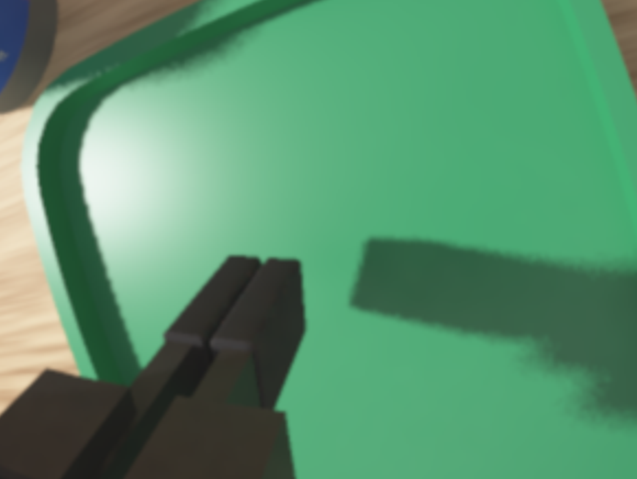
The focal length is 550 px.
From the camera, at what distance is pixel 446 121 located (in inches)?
5.13

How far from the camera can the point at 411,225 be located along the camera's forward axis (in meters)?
0.137

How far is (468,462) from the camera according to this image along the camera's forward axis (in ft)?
0.470

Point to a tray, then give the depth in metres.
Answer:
(422, 247), 0.137 metres

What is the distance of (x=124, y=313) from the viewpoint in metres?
0.169

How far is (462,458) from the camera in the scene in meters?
0.143

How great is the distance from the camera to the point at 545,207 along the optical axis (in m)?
0.126

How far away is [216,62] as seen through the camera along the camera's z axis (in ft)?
0.481

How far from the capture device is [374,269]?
142mm
